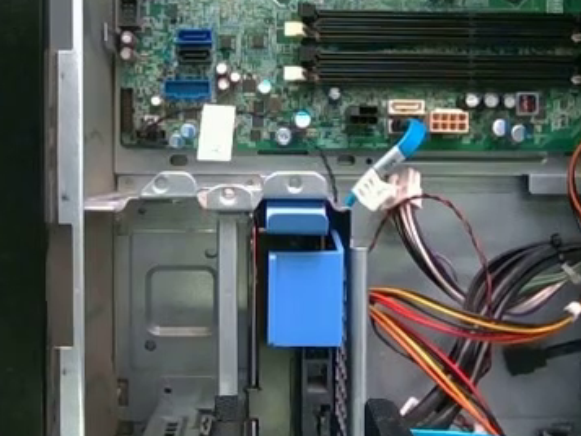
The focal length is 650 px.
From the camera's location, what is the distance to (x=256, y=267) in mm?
181

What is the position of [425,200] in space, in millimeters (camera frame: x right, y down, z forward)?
(68, -9, 330)

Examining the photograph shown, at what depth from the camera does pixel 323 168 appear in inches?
12.68

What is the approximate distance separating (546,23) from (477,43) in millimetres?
35

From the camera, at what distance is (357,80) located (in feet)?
1.006

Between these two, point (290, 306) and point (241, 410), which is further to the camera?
point (290, 306)

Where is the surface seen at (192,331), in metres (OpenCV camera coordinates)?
(-0.050, 0.058, 0.333)

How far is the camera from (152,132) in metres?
0.304

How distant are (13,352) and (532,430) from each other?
0.282m

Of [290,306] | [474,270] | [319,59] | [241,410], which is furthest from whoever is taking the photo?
[474,270]

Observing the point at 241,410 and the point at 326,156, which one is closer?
the point at 241,410

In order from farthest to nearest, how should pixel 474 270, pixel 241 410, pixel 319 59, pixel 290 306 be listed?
pixel 474 270
pixel 319 59
pixel 290 306
pixel 241 410

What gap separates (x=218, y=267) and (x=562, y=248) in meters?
0.173

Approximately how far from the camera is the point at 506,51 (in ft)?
1.030

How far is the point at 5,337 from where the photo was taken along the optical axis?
0.516ft

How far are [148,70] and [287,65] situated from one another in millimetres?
67

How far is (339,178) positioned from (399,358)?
0.321 ft

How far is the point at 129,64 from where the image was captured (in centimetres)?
30.4

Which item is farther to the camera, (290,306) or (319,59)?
(319,59)

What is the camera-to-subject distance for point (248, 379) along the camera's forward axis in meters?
0.183

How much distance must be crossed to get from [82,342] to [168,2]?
19.4 centimetres

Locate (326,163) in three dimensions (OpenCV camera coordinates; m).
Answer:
(0.018, -0.027, 0.322)

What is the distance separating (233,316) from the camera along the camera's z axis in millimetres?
180
